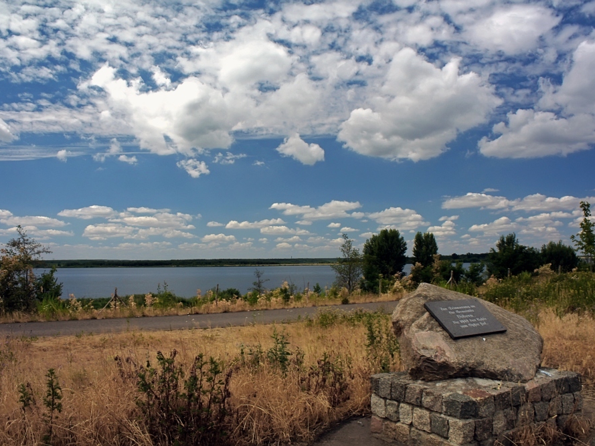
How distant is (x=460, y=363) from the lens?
16.6 ft

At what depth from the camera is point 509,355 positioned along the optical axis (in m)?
5.40

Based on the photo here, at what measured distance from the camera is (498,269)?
161 ft

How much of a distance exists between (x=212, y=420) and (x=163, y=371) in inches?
26.9

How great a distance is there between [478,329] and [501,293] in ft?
36.6

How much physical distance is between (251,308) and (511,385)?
15133 mm

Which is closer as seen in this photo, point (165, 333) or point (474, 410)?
point (474, 410)

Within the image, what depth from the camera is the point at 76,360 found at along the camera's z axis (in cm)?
786

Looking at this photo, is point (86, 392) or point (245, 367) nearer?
point (86, 392)

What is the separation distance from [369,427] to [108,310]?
14134mm

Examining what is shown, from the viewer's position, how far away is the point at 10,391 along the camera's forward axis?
203 inches

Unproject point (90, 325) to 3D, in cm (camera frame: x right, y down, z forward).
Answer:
(-624, 310, 1434)

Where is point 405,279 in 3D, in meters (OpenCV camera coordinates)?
(5.71, 2.97, 25.63)

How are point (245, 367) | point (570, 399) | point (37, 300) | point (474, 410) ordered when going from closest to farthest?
point (474, 410) → point (570, 399) → point (245, 367) → point (37, 300)

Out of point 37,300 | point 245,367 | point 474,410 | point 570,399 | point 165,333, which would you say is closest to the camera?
point 474,410

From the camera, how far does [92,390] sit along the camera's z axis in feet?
16.1

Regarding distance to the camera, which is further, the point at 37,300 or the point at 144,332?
the point at 37,300

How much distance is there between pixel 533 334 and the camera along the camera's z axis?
593 cm

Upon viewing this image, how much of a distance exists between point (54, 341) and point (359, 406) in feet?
26.2

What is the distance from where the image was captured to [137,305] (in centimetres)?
1890

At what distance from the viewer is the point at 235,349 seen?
856 centimetres

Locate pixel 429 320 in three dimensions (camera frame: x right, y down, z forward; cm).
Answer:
(152, 113, 561)

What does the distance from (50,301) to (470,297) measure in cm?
1636
